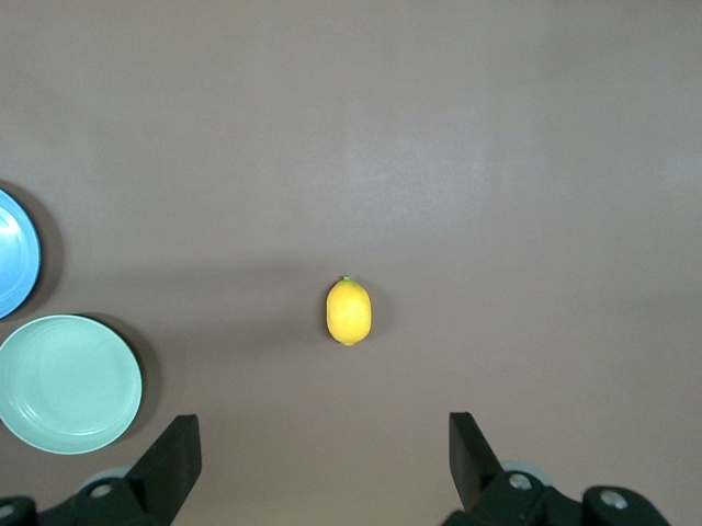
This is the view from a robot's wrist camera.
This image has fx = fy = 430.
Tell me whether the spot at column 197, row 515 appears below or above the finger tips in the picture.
below
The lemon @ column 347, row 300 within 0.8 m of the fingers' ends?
yes
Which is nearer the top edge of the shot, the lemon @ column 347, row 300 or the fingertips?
the lemon @ column 347, row 300
